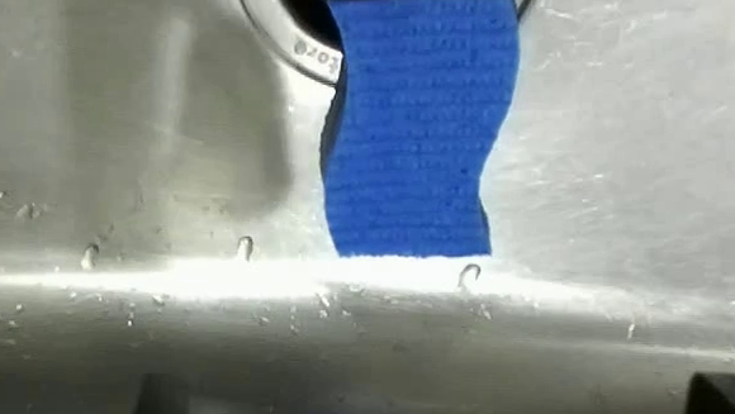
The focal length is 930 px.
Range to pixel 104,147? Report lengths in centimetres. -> It's 40.5 cm away.
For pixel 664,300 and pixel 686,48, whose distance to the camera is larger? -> That would be pixel 664,300.
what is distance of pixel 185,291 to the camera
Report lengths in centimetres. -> Looks like 44.1 cm.
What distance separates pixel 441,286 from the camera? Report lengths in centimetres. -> Around 45.7 cm.
